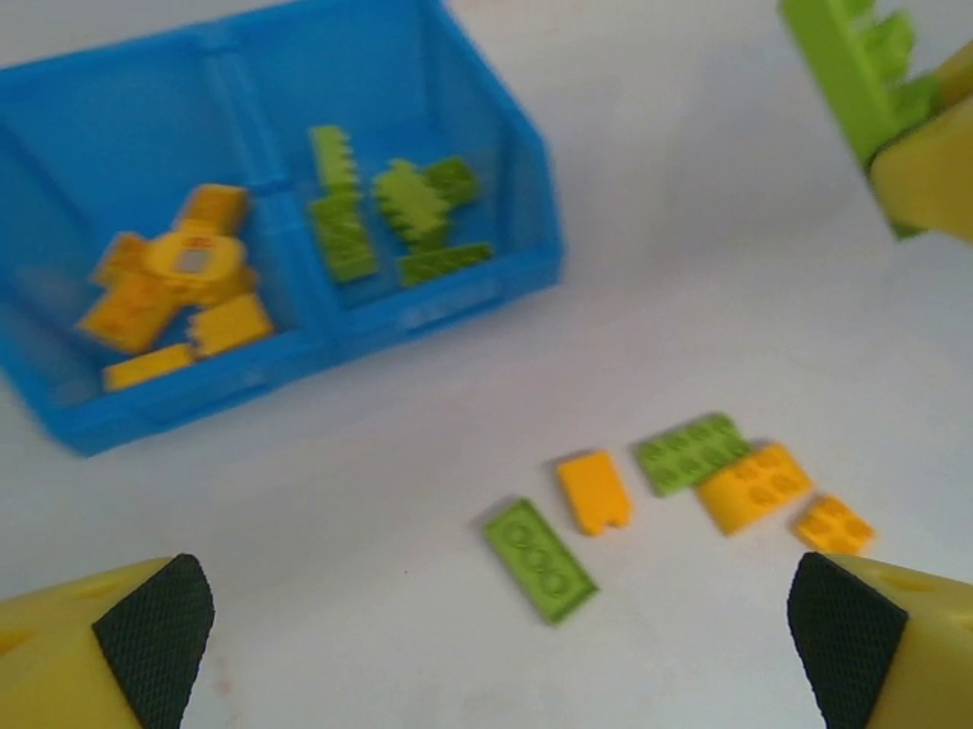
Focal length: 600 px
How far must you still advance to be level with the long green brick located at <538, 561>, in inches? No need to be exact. Around 7 inches forward.
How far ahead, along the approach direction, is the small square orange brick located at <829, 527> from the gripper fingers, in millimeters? Approx. 189 millimeters.
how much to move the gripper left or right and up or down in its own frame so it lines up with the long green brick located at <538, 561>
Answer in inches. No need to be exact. The in-plane displacement from the gripper axis to the long green brick located at <538, 561> amounts to 1 inch right and 6 inches down.
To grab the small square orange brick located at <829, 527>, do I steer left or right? Right, I think.
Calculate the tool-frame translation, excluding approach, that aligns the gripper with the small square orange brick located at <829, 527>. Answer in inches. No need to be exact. The alignment correction needed for the small square orange brick located at <829, 527> in gripper coordinates is 7 inches right and 6 inches down.
